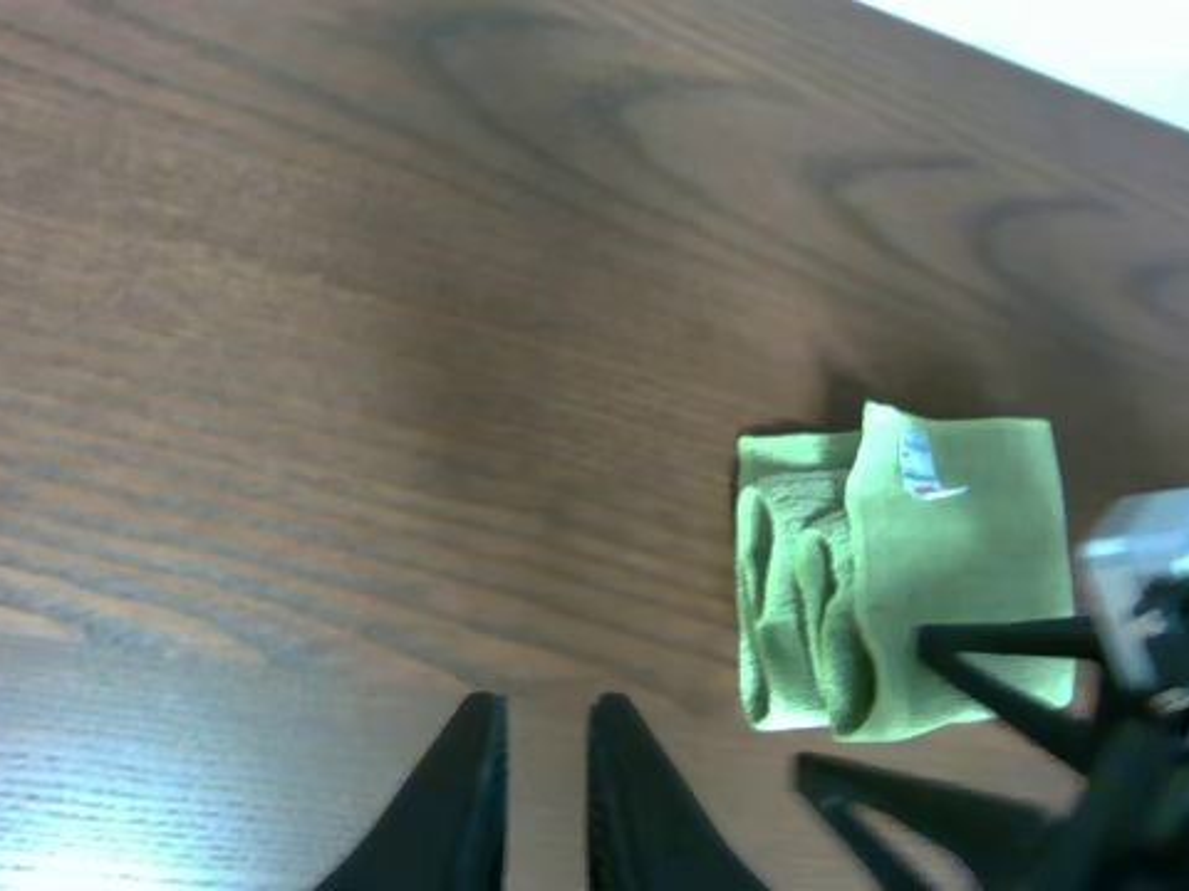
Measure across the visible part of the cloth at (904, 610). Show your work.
Actual span ~ 13.1 cm
Edge pixels: (904, 414), (904, 738)
Span in pixels = 738 - 414 = 324 px
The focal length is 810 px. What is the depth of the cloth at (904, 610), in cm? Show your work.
Depth = focal length * actual span / span in pixels = 810 * 13.1 / 324 = 32.8 cm
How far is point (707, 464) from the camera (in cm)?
34.6
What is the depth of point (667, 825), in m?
0.063
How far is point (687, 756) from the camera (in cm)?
32.5
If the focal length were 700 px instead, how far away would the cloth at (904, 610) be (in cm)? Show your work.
Depth = focal length * actual span / span in pixels = 700 * 13.1 / 324 = 28.3 cm
